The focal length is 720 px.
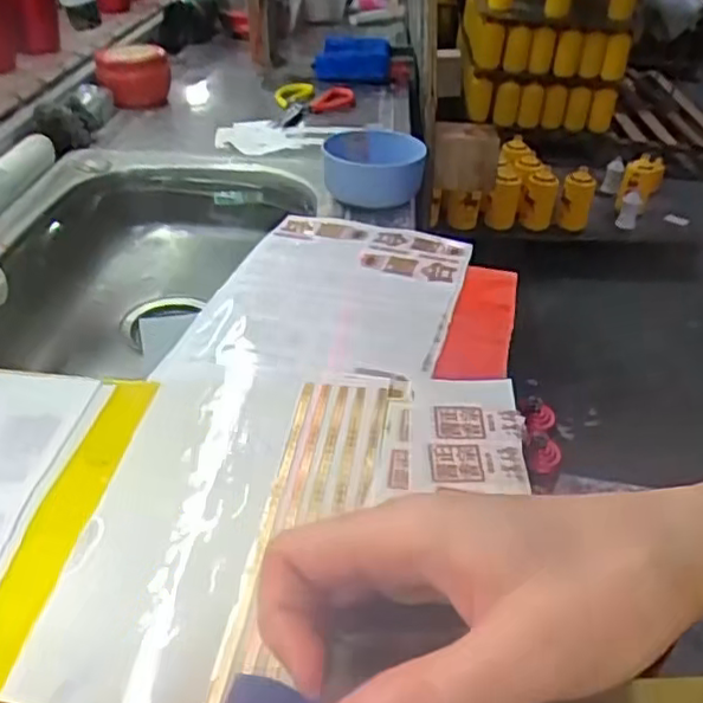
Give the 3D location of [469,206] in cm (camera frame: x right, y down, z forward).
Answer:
(37.4, -46.1, 229.2)

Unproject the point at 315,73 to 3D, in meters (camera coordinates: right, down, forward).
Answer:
(-0.061, -0.468, 1.217)

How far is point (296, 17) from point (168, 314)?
2.899 ft

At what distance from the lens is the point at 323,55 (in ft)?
4.052

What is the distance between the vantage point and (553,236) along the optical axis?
2.351m

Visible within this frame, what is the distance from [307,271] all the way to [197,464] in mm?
252

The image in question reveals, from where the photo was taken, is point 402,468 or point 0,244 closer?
point 402,468

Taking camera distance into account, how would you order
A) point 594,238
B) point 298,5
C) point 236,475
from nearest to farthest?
point 236,475 < point 298,5 < point 594,238

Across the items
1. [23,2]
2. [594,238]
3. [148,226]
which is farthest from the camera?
[594,238]

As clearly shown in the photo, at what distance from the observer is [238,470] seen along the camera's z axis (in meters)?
0.434

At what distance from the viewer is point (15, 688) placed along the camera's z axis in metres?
0.323

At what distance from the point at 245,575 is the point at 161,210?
592 millimetres

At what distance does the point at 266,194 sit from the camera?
86.6 cm

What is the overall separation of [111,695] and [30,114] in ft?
2.406

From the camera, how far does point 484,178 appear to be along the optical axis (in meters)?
1.197

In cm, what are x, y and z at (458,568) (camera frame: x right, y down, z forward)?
(3.0, 6.0, 20.0)

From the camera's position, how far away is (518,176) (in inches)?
92.04

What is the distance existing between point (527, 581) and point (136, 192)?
0.769m

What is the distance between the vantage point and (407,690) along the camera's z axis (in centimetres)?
18.5

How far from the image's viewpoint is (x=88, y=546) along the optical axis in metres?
0.387

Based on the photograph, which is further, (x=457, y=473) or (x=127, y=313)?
(x=127, y=313)

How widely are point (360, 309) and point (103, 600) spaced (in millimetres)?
313

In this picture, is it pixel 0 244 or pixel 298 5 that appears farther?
pixel 298 5
